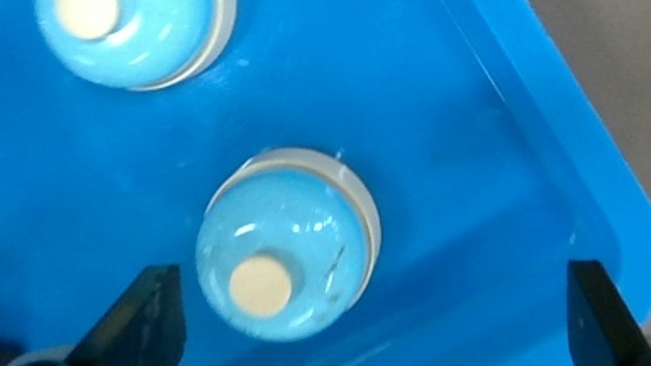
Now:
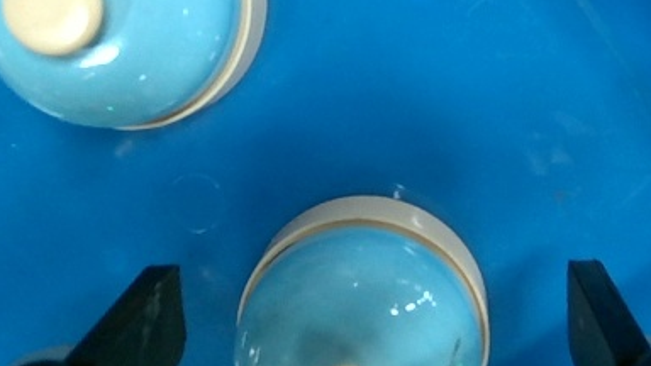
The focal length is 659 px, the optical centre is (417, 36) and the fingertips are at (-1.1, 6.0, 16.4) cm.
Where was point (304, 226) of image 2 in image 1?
[254, 165]
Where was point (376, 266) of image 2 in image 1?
[296, 195]
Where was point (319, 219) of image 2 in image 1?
[265, 160]
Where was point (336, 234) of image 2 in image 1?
[272, 172]
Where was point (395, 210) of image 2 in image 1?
[314, 159]
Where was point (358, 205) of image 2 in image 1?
[290, 154]
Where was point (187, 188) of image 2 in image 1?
[177, 133]
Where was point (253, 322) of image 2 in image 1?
[210, 224]
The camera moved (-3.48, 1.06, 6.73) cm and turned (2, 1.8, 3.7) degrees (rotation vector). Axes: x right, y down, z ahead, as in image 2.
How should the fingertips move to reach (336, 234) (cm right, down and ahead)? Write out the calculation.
In image 1: (272, 172)
Lens distortion: small
Corrected for the turn = (272, 172) rotated by (-2, -1.8, -3.7) degrees = (259, 207)
Shift in x = 259 - 336 = -77 px
Pixels from centre = 259 - 417 = -158 px
Depth = (focal length * move right - pixels from centre * move ahead) / shift = (659 * (-3.48) - (-158) * 6.73) / (-77) = (-2293.32 - (-1063.34)) / (-77) = -1229.98 / (-77) = 16.0 cm
Right of the camera = (x - centre x) * depth / focal length = (336 - 417) * 16.0 / 659 = -2.0 cm
Down from the camera = (y - centre y) * depth / focal length = (234 - 36) * 16.0 / 659 = 4.8 cm
Offset = (right, down, depth) - fingertips = (-2.0, 4.8, 16.0) - (-1.1, 6.0, 16.4) = (-0.9, -1.2, -0.4) cm
Between the fingers? maybe
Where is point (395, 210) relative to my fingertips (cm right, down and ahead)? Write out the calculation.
In image 1: (314, 159)
Lens distortion: small
Corrected for the turn = (314, 159) rotated by (-2, -1.8, -3.7) degrees = (301, 191)
Shift in x = 301 - 395 = -94 px
Pixels from centre = 301 - 417 = -116 px
Depth = (focal length * move right - pixels from centre * move ahead) / shift = (659 * (-3.48) - (-116) * 6.73) / (-94) = (-2293.32 - (-780.68)) / (-94) = -1512.64 / (-94) = 16.1 cm
Right of the camera = (x - centre x) * depth / focal length = (395 - 417) * 16.1 / 659 = -0.5 cm
Down from the camera = (y - centre y) * depth / focal length = (210 - 36) * 16.1 / 659 = 4.3 cm
Offset = (right, down, depth) - fingertips = (-0.5, 4.3, 16.1) - (-1.1, 6.0, 16.4) = (0.6, -1.7, -0.3) cm
Between the fingers? maybe
